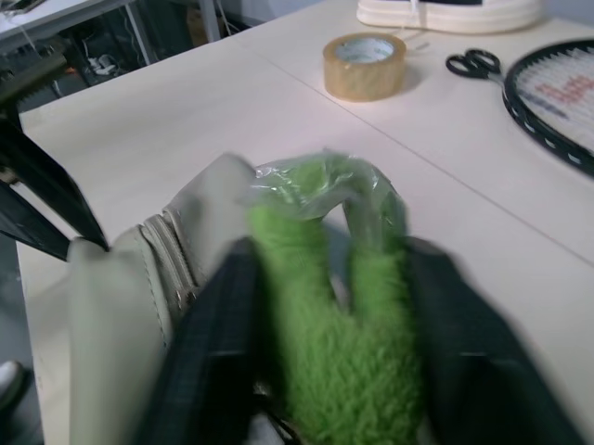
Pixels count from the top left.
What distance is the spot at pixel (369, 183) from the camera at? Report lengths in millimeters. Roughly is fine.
85 millimetres
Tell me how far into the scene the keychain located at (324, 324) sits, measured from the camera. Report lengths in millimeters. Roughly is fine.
68 millimetres
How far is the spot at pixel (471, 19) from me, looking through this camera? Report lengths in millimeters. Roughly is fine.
536 millimetres
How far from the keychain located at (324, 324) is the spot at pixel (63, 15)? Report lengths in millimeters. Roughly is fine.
1169 millimetres
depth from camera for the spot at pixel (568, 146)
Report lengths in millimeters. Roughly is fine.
321 millimetres
